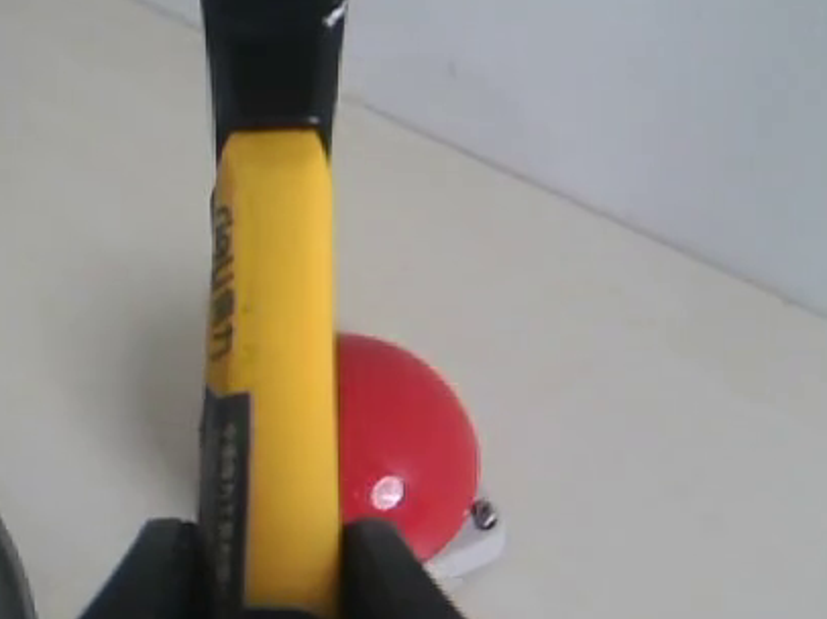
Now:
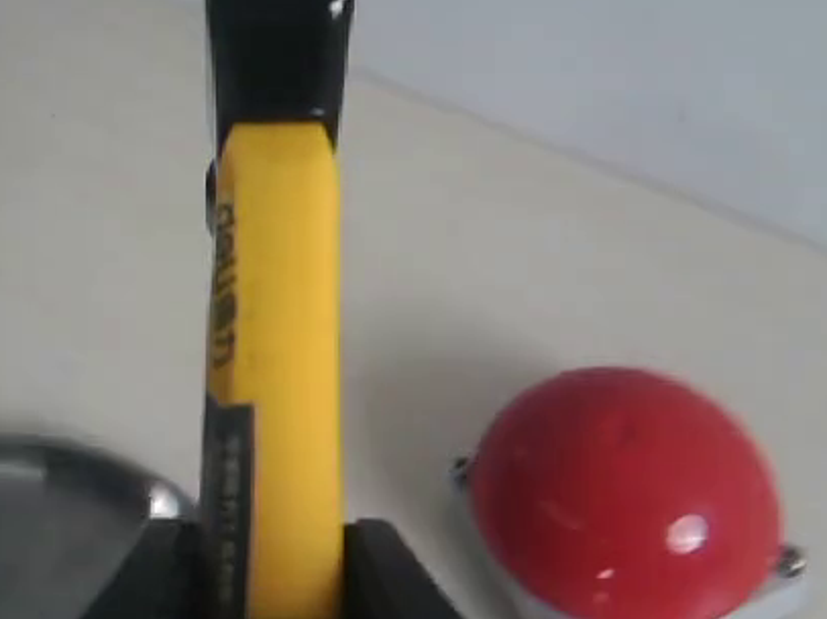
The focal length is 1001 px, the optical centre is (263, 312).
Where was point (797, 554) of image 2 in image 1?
[490, 509]
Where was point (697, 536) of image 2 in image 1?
[384, 499]
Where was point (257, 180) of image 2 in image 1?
moved
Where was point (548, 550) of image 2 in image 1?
hidden
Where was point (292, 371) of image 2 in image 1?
moved
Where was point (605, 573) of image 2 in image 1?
hidden
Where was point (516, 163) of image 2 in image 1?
hidden
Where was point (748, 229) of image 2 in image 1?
[510, 186]
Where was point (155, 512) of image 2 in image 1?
out of view
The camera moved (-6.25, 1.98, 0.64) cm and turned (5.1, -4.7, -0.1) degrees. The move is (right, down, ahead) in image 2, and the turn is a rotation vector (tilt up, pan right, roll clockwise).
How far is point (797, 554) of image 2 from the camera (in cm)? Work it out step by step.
Same point in image 1: (490, 509)
Lens distortion: small
Corrected for the turn = (490, 509) rotated by (-5.1, 4.7, 0.1) degrees = (584, 610)
Parallax in x = 584 − 797 = -213 px
Pixels from centre = 584 − 263 = 321 px
Depth = (focal length × move right − pixels from centre × move ahead) / parallax = (1001 × (-6.25) − 321 × 0.64) / (-213) = (-6256.25 − 205.44) / (-213) = -6461.69 / (-213) = 30.3 cm
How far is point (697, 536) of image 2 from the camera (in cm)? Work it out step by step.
Same point in image 1: (384, 499)
Lens distortion: small
Corrected for the turn = (384, 499) rotated by (-5.1, 4.7, 0.1) degrees = (471, 597)
Parallax in x = 471 − 697 = -226 px
Pixels from centre = 471 − 263 = 208 px
Depth = (focal length × move right − pixels from centre × move ahead) / parallax = (1001 × (-6.25) − 208 × 0.64) / (-226) = (-6256.25 − 133.12) / (-226) = -6389.37 / (-226) = 28.3 cm
